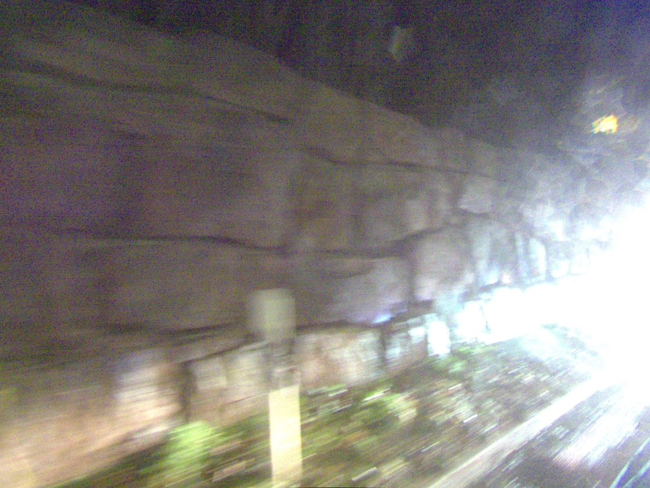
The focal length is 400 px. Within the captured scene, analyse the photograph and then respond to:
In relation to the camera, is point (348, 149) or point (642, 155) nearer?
point (348, 149)

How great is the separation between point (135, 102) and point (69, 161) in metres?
0.48

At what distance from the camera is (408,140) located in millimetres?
3798

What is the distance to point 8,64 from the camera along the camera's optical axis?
6.57ft

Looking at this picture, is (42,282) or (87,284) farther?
(87,284)

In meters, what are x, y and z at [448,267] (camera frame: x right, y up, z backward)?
(1.29, -0.23, -4.17)

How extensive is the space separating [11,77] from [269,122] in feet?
4.59

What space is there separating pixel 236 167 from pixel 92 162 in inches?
32.1

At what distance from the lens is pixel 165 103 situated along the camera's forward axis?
245cm

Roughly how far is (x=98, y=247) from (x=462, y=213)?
367 centimetres

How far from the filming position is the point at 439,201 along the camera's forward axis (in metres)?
4.08

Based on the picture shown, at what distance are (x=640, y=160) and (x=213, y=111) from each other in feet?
104

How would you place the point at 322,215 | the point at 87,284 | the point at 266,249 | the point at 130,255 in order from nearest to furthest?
1. the point at 87,284
2. the point at 130,255
3. the point at 266,249
4. the point at 322,215

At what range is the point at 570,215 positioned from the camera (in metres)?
6.42

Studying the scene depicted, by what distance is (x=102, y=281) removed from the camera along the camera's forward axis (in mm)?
2203

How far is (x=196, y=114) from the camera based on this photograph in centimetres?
254

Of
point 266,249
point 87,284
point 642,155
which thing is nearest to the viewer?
point 87,284

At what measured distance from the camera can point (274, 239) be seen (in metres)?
2.89

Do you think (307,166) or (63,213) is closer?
(63,213)

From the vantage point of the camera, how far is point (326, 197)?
3200 mm

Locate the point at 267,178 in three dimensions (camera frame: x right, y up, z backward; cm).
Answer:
(-39, 43, -280)

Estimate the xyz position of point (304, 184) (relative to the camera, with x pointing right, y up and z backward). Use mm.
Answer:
(-158, 434, -3072)

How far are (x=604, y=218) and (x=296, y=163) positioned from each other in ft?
23.2
